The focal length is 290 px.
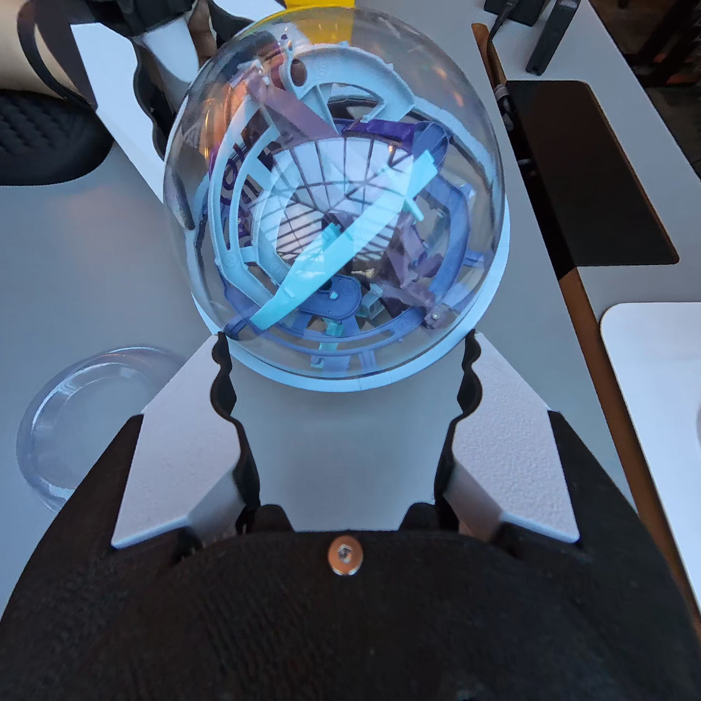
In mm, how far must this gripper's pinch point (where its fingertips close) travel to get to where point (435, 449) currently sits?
107

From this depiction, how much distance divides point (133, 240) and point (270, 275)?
20.1 cm

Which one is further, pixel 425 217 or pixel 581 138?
pixel 581 138

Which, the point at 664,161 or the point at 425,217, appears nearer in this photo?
the point at 425,217

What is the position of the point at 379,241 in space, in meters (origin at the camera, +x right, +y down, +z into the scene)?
(0.011, -0.041, 0.111)

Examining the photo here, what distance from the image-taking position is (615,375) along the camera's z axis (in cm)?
21.8

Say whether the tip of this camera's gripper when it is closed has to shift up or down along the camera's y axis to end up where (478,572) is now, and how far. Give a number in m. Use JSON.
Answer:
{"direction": "down", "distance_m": 0.049}

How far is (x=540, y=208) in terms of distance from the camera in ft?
0.937

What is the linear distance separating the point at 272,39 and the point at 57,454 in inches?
9.72

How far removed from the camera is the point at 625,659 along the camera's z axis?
1.67 inches

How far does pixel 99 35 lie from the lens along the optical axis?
0.147 meters

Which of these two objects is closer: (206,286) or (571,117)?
(206,286)

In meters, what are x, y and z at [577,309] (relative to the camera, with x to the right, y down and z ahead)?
(0.190, -0.034, 0.246)

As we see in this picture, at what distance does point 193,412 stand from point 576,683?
91mm

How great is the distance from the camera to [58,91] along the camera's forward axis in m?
0.249

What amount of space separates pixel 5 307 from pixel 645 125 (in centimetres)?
62.4

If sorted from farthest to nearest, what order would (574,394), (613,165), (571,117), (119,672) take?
1. (571,117)
2. (613,165)
3. (574,394)
4. (119,672)

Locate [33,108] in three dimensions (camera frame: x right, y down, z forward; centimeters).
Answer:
(-29.4, -22.4, 27.2)

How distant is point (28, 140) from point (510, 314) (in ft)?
1.436

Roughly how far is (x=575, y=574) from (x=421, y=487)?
0.474 ft

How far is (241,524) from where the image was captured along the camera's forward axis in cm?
17.1

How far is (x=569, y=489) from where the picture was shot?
64 mm

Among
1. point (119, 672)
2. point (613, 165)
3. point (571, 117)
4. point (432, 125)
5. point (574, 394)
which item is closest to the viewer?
point (119, 672)

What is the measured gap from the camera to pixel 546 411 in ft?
0.276

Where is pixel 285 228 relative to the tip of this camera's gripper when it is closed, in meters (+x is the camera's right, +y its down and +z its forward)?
(-0.023, -0.034, -0.040)

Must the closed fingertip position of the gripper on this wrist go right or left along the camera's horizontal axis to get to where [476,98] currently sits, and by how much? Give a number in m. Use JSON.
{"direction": "right", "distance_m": 0.053}

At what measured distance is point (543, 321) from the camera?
0.231m
